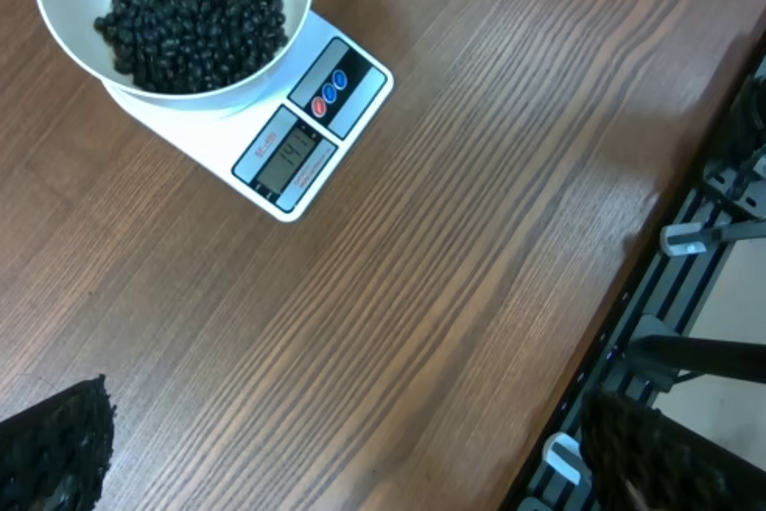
For a straight-on approach to the bowl at [63, 13], what lateral and vertical repositioning does the gripper need first (centimetres)? Number only. Count right and up as positive.
=> -18.3, 5.7
Would the gripper still be short of the bowl at [63, 13] after advancing 10 cm in the direction it points? True or false?
=> true
